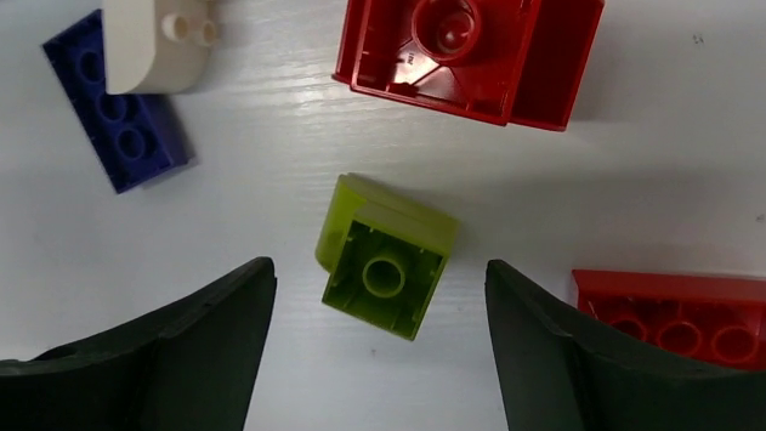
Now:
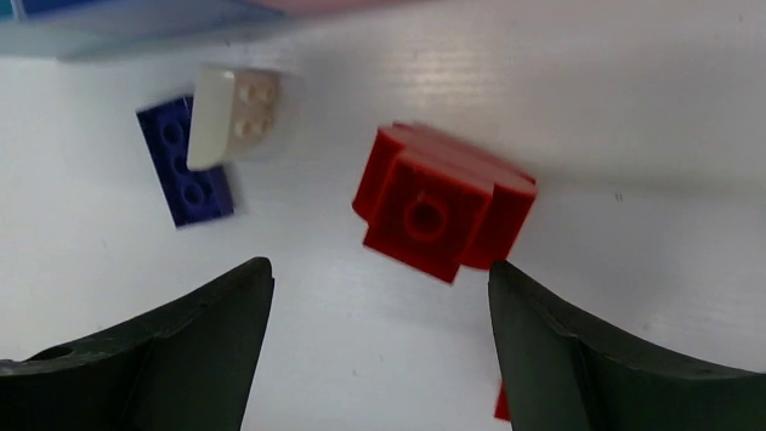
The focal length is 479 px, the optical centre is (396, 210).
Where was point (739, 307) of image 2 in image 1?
out of view
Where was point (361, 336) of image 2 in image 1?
hidden
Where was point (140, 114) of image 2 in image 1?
[47, 46]
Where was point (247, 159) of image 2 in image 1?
[193, 89]
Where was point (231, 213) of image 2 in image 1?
[182, 165]
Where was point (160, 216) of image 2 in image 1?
[93, 181]
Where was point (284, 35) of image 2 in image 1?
out of view
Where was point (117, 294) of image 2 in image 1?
[58, 297]
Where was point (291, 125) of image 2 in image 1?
[244, 30]
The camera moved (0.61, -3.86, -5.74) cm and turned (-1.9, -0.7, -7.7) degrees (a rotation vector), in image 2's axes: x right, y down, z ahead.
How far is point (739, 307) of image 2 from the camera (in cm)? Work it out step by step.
In image 1: out of view, so can't triangulate
Depth by eye ≈ 20.2 cm
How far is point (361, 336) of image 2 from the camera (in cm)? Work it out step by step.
In image 1: hidden, so can't triangulate
Depth by eye ≈ 25.2 cm
